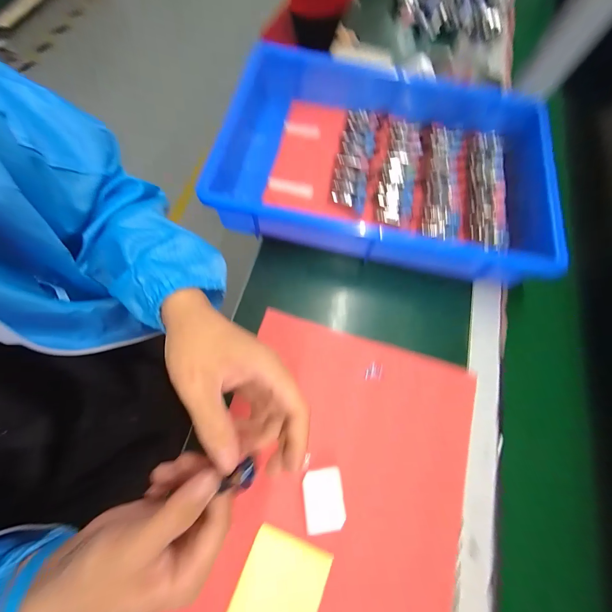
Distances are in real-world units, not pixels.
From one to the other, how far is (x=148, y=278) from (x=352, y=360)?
0.239 m

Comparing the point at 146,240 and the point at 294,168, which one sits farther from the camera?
the point at 294,168

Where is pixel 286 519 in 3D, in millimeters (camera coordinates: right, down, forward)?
(-20, 212, 294)

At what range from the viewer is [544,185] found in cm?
39.2

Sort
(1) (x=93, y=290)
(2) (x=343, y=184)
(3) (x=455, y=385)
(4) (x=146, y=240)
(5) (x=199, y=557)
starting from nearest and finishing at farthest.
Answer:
(5) (x=199, y=557)
(4) (x=146, y=240)
(1) (x=93, y=290)
(3) (x=455, y=385)
(2) (x=343, y=184)

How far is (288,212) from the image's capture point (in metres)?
0.343

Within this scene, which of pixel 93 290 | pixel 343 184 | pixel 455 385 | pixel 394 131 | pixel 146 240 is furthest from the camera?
pixel 394 131

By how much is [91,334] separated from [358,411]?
293 millimetres

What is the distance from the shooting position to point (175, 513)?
0.615 ft

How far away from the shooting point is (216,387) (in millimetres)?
197

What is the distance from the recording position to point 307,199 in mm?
426

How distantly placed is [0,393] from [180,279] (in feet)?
0.497

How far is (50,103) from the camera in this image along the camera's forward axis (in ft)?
0.847

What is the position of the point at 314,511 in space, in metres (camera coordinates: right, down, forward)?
(0.008, 0.200, 0.288)

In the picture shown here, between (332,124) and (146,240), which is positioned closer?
(146,240)

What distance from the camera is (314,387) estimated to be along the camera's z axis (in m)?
0.359

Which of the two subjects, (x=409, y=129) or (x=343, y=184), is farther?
(x=409, y=129)

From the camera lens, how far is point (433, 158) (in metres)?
0.441

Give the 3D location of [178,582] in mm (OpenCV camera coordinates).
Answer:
(-81, 176, 188)

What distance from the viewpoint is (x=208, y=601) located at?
271 mm

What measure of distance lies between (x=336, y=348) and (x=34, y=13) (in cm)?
231.1

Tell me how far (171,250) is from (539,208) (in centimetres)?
44.2

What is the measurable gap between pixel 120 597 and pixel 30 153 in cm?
30.8
